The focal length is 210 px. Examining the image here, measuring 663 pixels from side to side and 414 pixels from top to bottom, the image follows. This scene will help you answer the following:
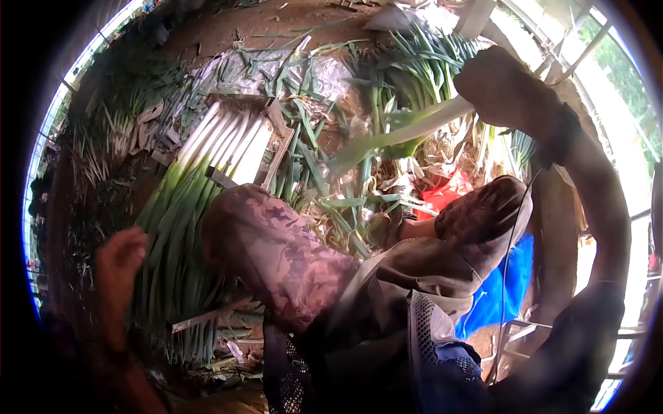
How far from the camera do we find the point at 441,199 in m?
0.774

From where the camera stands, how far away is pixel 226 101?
569 mm

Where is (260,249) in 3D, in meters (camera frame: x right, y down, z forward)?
(-0.147, 0.066, 0.340)

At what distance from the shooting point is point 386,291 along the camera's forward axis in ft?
1.353

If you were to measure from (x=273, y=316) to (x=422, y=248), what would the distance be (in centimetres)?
37.7

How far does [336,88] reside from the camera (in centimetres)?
96.4

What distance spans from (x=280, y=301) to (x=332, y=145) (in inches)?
27.31

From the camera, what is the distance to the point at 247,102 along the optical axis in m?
0.553

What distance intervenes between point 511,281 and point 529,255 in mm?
166

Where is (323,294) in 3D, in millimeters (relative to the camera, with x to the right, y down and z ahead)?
(-47, 170, 404)

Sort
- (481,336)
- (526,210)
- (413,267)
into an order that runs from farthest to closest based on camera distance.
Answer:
(481,336) > (413,267) > (526,210)

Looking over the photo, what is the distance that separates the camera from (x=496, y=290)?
64.8 cm

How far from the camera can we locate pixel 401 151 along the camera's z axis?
539mm

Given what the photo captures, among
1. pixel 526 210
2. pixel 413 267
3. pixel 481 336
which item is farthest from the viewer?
pixel 481 336

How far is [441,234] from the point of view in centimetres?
55.6

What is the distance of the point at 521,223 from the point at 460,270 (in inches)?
6.87

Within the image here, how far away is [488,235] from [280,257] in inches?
16.55

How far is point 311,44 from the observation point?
1.084 metres

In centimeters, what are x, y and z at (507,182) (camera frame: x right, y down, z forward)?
(34.5, -6.0, 35.5)

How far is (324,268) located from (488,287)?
682mm

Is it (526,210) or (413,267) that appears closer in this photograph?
(526,210)

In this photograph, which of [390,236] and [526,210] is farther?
[390,236]
